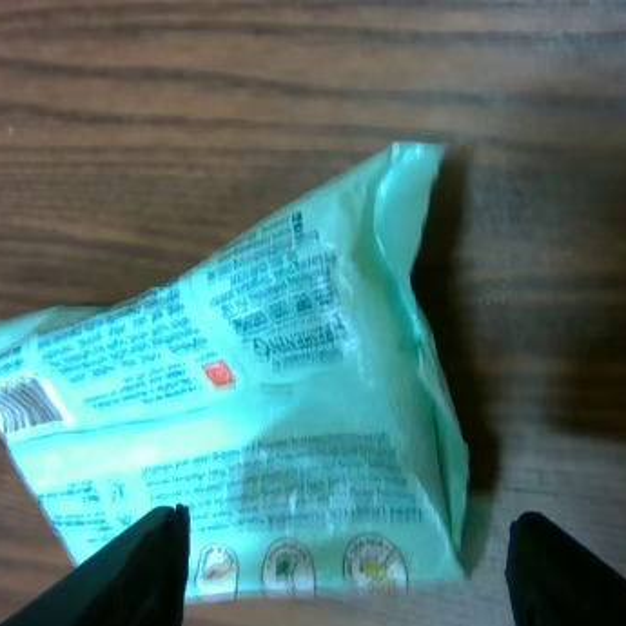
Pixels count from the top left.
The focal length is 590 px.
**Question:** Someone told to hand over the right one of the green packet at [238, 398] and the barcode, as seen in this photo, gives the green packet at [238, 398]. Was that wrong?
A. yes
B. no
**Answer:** B

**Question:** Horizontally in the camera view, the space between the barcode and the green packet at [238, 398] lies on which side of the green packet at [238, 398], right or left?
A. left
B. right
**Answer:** A

